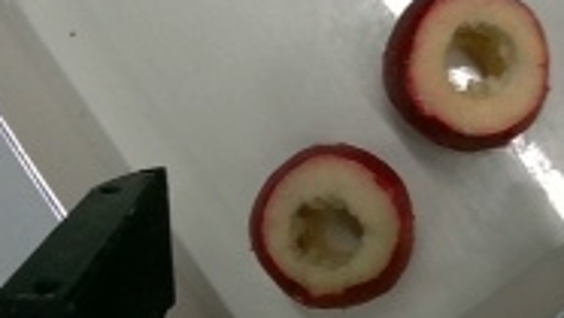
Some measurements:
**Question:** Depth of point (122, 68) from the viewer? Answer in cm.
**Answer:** It's 14.9 cm away.

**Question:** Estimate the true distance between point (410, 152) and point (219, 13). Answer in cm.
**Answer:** About 5.1 cm, straight-line.

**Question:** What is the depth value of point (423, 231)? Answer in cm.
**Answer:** Around 13.3 cm.

